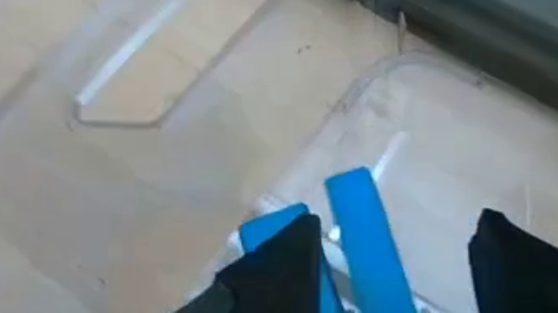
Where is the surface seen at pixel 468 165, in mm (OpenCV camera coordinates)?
(70, 3, 193)

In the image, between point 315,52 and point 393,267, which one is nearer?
point 393,267

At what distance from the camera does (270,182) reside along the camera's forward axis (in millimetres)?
205

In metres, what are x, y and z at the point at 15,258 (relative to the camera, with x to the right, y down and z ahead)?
(-0.094, 0.037, 0.210)

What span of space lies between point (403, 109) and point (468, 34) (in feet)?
0.124

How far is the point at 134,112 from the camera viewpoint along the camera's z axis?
22.6 cm

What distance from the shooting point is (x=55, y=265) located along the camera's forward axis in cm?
20.6

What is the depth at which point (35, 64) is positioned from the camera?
242 mm

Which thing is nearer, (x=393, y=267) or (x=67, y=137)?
(x=393, y=267)

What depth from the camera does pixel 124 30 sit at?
0.242m

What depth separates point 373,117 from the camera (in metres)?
0.207

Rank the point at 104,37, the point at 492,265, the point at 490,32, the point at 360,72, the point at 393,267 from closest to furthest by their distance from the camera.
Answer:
1. the point at 492,265
2. the point at 393,267
3. the point at 490,32
4. the point at 360,72
5. the point at 104,37

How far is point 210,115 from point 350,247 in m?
0.086

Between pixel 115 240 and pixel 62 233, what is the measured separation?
0.068 feet

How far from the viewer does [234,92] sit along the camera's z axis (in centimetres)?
22.2

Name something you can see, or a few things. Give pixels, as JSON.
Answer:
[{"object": "clear bin", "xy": [149, 89]}]

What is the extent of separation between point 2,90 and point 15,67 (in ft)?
0.038

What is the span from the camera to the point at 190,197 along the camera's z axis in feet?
0.682
